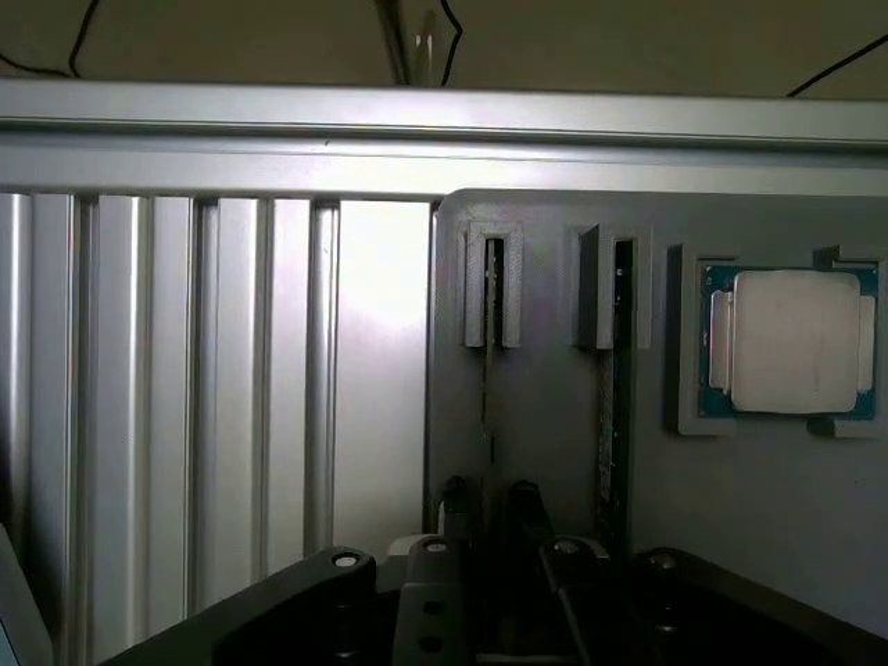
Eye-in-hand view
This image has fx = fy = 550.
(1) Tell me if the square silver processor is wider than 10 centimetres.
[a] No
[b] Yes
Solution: a
